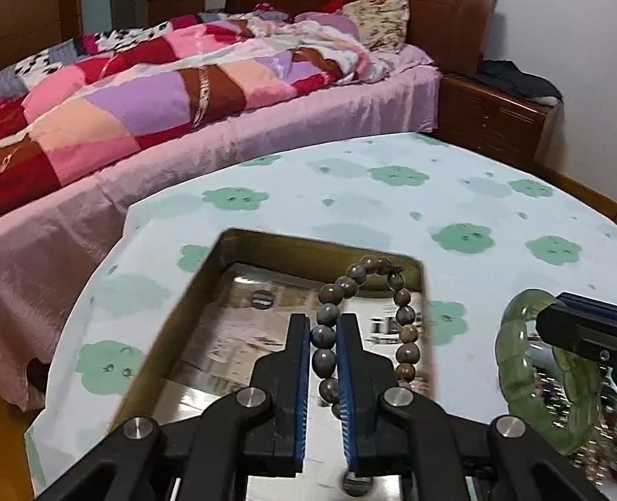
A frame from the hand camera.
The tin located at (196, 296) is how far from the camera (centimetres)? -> 23.8 cm.
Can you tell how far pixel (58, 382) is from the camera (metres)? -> Around 0.218 m.
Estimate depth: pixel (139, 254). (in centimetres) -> Around 30.6 cm.
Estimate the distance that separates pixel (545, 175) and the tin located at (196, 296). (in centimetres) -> My estimate is 207.0 cm.
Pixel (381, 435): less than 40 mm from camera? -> nope
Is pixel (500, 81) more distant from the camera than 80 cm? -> yep
